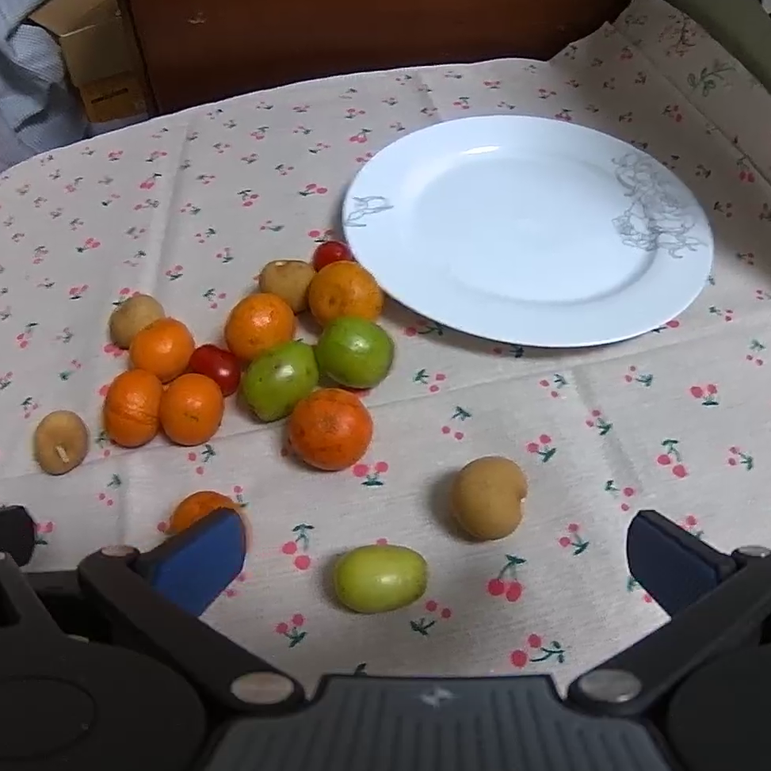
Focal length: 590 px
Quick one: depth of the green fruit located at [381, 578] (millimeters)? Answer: 185
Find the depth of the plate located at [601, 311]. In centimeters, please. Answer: 27
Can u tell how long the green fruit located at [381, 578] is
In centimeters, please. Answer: 3
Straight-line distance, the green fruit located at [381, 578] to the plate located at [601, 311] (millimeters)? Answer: 160
